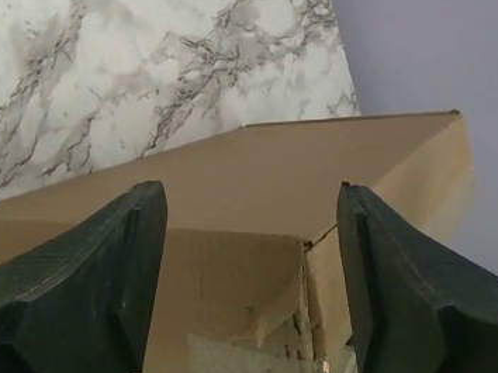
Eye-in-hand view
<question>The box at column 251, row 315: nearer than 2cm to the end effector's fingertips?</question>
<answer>no</answer>
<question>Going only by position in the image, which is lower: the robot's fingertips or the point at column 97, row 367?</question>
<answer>the point at column 97, row 367</answer>
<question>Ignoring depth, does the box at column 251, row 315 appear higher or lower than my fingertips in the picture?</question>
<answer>lower</answer>
